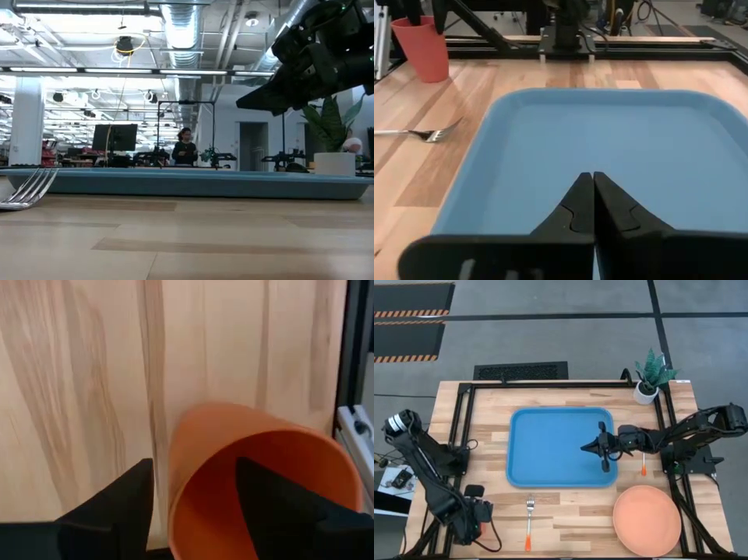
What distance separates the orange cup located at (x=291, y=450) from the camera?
That's 13.7 cm.
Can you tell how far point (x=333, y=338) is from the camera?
Roughly 18.6 cm.
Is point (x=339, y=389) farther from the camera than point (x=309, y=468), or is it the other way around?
It's point (x=339, y=389).
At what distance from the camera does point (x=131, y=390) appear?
Estimated at 17.8 cm.
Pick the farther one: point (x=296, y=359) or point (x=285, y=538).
Point (x=296, y=359) is farther.
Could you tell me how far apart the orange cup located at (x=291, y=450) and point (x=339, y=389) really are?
It comes to 9.1 cm.
